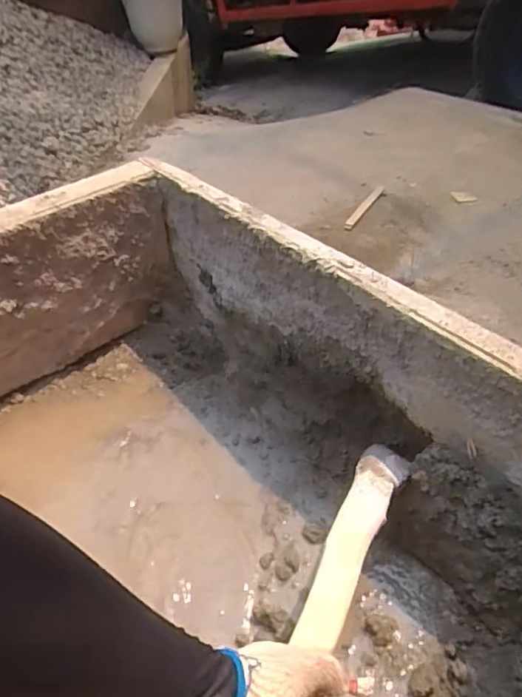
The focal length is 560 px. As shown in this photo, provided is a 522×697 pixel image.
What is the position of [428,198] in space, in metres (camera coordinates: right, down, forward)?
(0.509, -0.455, 1.693)

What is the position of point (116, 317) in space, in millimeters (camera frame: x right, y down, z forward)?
(-280, -61, 1078)

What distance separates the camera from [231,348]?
1.04 meters

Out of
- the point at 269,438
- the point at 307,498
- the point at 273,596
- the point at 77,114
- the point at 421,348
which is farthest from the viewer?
the point at 77,114

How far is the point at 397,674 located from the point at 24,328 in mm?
763

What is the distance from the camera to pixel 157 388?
1.04 m

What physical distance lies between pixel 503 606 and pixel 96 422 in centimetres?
69.5

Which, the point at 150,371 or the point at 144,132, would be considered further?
the point at 144,132

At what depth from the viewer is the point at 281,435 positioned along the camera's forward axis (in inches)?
37.34

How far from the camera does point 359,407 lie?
846 millimetres

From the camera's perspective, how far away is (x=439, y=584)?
748 millimetres

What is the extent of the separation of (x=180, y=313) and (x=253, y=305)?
0.843ft

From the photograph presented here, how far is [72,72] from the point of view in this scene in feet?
7.63

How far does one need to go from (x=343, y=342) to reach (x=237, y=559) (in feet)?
1.13

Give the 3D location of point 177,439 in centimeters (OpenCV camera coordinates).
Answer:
(-14.3, 15.7, 95.7)

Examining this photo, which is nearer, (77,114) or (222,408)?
(222,408)

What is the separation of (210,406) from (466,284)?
72.7 cm

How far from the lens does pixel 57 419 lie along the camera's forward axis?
3.304ft

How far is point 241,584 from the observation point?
77.0cm

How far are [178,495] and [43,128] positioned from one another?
1.55 meters

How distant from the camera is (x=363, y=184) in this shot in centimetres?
172.6

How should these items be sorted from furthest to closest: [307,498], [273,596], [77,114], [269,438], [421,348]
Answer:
[77,114], [269,438], [307,498], [273,596], [421,348]

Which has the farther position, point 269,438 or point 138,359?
point 138,359
